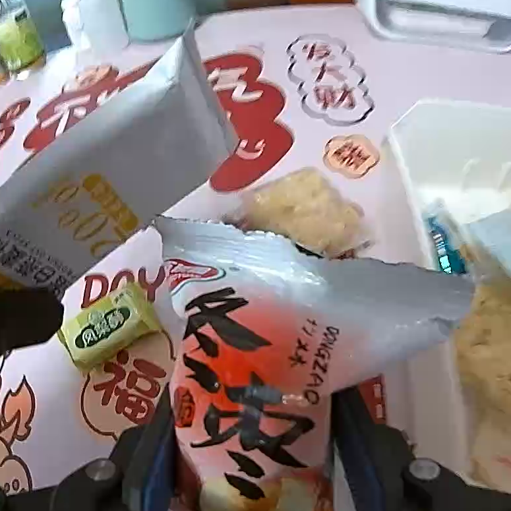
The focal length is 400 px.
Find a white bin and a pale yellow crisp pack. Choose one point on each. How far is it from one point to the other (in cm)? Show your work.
White bin: pixel (411, 144), depth ≈ 27.6 cm
Pale yellow crisp pack: pixel (306, 213), depth ≈ 27.7 cm
Difference in the image plane ≈ 10.0 cm
Depth difference = 27.7 - 27.6 = 0.1 cm
Total distance = √(difference in the image plane² + depth difference²) = √(10.0² + 0.1²) = 10.0 cm
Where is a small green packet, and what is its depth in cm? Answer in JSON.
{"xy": [111, 325], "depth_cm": 25.9}
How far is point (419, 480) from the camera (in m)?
0.07
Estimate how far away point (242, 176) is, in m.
0.34
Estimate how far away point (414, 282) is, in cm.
8.9
